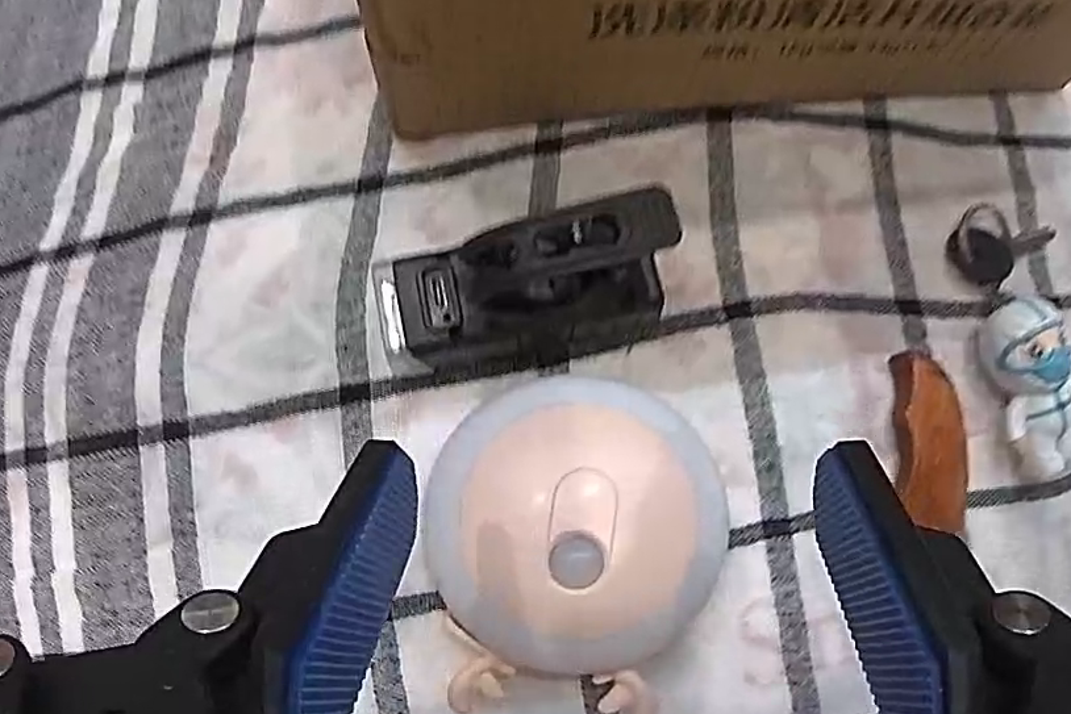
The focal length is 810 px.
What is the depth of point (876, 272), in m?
0.23
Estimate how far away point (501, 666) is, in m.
0.17
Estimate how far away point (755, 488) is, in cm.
20.6
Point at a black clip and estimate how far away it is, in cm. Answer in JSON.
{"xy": [569, 280], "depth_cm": 18.8}
